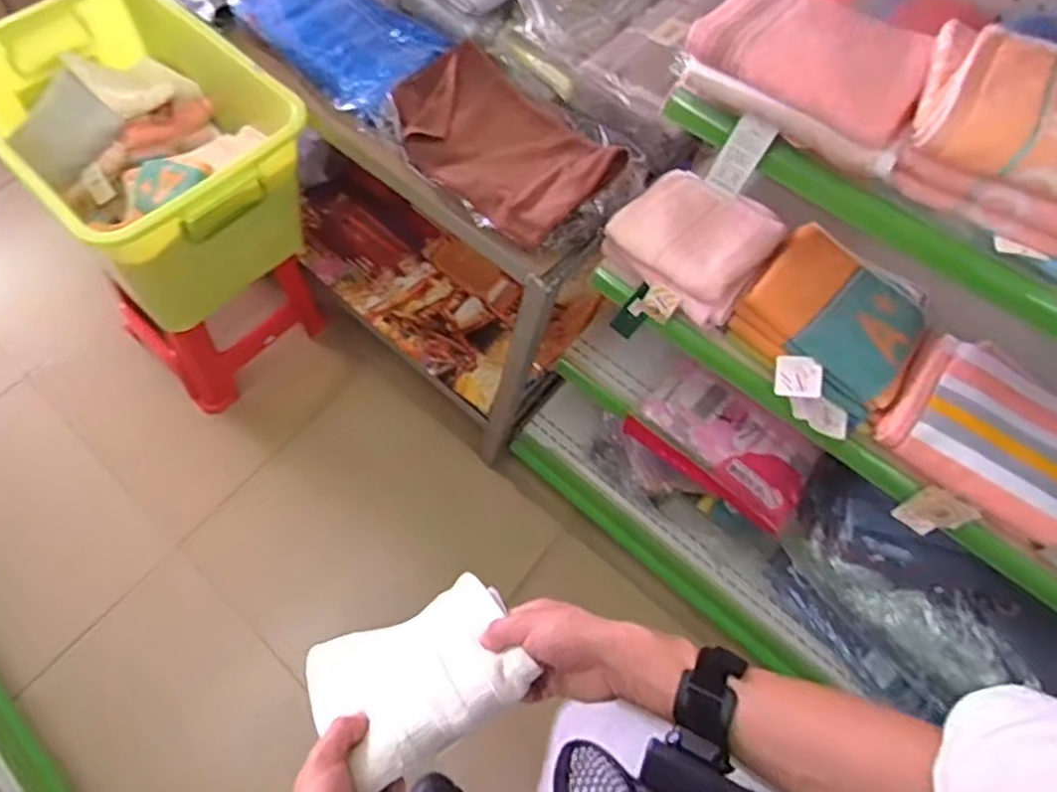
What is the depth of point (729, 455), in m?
1.049
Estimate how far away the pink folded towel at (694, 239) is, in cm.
90.2
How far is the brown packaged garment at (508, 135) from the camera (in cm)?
97.3
